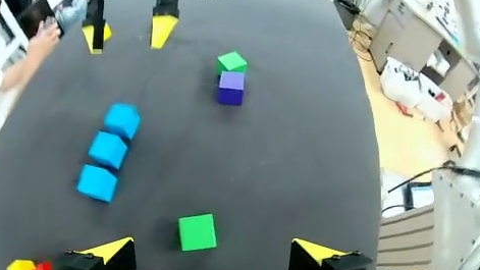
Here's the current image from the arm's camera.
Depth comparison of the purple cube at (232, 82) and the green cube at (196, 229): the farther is the purple cube.
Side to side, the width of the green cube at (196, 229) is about 3.2 centimetres.
